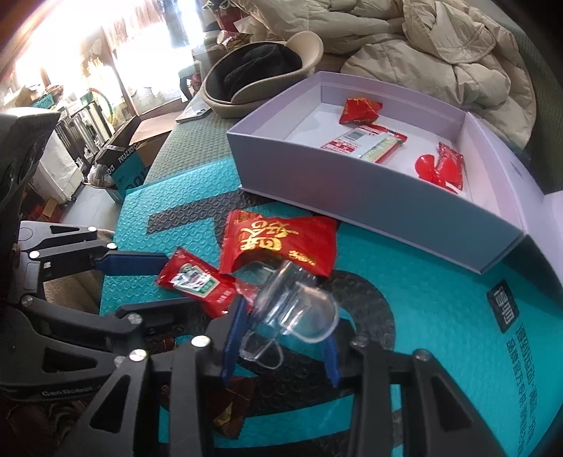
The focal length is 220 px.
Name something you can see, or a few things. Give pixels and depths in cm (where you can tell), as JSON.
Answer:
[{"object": "beige coat", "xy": [440, 46]}, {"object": "dark wrapper", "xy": [236, 404], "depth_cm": 9.4}, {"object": "snack packet", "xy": [278, 243], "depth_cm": 13.1}, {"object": "clear plastic cup", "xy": [296, 309]}, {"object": "mailer", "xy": [440, 316], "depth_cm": 10.6}, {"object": "ketchup packet", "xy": [197, 285], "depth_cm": 13.3}]

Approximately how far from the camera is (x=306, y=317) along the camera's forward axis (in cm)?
9.4

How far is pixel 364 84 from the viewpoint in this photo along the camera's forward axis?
0.220 m

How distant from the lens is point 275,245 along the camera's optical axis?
0.426 feet

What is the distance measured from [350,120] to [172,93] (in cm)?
253.4

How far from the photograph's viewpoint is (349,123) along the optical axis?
231mm

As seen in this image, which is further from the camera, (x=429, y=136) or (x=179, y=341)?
(x=429, y=136)

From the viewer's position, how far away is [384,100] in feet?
0.735

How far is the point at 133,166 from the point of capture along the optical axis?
77.1cm

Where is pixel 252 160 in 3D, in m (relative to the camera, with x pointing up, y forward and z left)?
(0.060, 0.148, 0.020)

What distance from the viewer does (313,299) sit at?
3.81 inches

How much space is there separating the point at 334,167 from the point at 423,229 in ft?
0.236

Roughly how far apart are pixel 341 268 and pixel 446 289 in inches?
3.16

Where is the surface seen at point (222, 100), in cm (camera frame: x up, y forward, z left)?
(24.8, 30.6, 9.8)

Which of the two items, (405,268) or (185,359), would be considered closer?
(185,359)

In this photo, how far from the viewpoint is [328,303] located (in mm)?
93

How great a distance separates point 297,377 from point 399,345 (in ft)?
0.204

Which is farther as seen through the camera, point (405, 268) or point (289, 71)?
point (289, 71)
